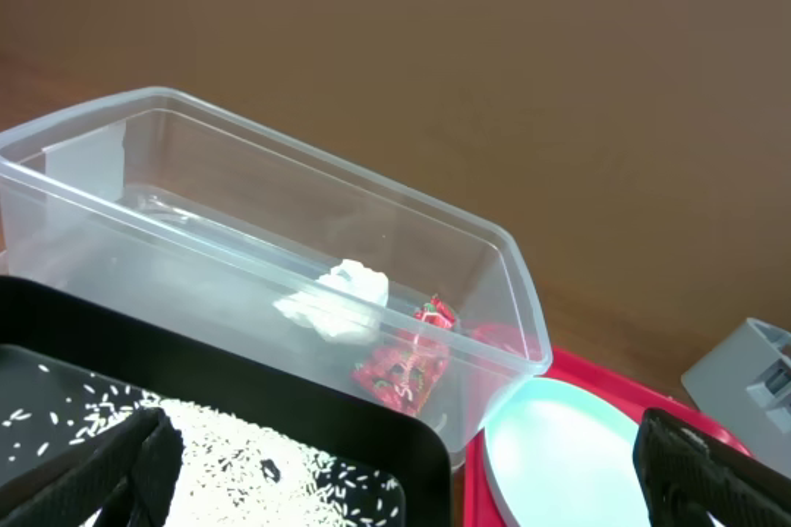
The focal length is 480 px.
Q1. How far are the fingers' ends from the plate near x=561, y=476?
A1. approximately 296 mm

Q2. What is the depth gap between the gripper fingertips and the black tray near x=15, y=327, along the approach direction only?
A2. approximately 142 mm

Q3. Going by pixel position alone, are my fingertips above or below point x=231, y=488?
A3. above

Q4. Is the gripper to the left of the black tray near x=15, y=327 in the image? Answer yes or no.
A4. no

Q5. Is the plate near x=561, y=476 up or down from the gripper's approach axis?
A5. down

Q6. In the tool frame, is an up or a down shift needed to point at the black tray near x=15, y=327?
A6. down

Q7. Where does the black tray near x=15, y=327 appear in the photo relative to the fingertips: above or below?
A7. above

